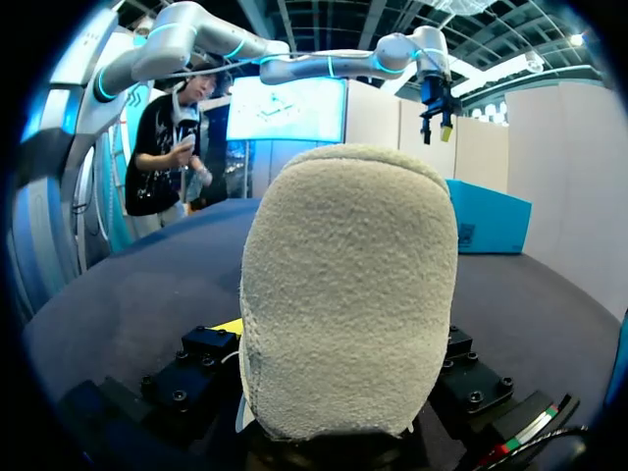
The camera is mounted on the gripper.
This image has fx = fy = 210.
| camera proximity the spot at pixel [440, 267] vs the spot at pixel [493, 292] | spot at pixel [440, 267] |
| the spot at pixel [345, 269] range from camera (millimetres) | 46 |
| the spot at pixel [457, 294] camera distance (millimetres) | 215 |
